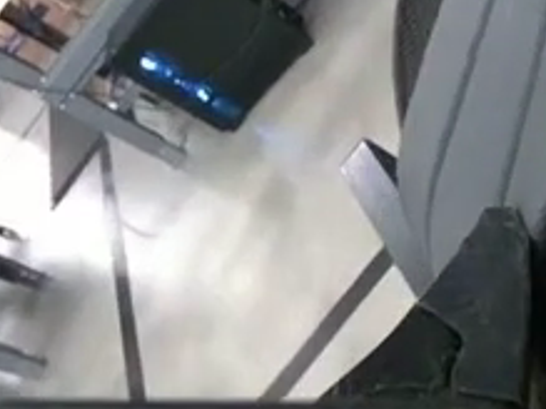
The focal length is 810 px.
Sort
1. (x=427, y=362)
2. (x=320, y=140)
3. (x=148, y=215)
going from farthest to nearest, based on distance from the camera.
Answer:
(x=148, y=215)
(x=320, y=140)
(x=427, y=362)

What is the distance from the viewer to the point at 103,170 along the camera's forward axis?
3.74 metres

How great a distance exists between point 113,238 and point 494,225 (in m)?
3.27

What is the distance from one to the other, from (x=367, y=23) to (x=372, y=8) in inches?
2.49

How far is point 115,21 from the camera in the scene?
2.75 meters

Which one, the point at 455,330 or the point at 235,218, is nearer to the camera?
the point at 455,330

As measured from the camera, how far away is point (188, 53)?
2.72 m

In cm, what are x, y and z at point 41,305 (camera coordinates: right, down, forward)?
(-90.2, 39.3, 357.7)

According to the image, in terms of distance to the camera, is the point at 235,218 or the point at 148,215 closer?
the point at 235,218

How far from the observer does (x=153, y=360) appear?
8.540ft

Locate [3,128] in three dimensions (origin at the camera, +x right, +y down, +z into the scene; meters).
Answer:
(-1.529, -0.462, 5.105)

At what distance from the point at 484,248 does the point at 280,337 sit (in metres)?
2.04

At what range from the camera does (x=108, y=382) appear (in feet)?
9.12

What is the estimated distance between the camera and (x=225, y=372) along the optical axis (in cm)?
223.8

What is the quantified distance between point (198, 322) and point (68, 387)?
746 mm

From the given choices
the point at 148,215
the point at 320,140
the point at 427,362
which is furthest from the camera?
the point at 148,215

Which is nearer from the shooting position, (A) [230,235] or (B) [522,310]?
(B) [522,310]

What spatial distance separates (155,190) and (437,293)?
3140 mm

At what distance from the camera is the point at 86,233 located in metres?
3.56

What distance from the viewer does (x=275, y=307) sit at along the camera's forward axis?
218.1cm

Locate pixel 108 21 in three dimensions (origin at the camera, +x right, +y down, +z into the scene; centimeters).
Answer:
(-52.5, -60.4, 275.7)

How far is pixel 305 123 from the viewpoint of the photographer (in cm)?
251.4

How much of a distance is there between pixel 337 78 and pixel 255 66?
15.76 inches
